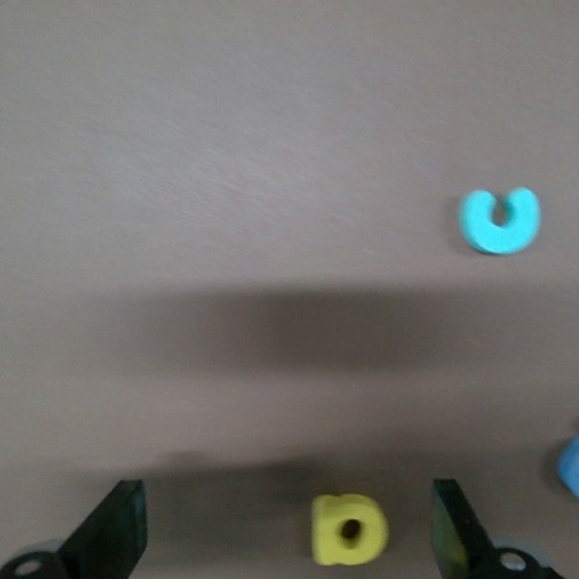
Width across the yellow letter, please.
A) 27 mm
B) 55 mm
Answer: A)
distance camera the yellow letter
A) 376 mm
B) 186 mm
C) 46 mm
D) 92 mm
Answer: B)
